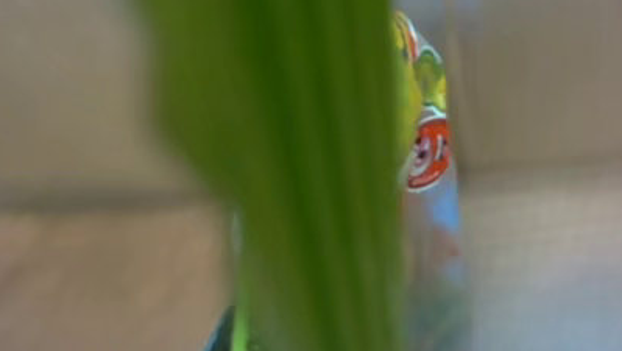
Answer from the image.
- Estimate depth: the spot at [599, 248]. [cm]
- 30.2 cm.
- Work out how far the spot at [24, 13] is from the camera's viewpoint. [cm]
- 25.9 cm.
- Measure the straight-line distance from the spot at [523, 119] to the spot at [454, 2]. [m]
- 0.104 m.
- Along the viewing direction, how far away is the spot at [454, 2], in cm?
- 22.8 cm.
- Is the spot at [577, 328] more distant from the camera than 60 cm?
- No.
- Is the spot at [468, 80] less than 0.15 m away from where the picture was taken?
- No.
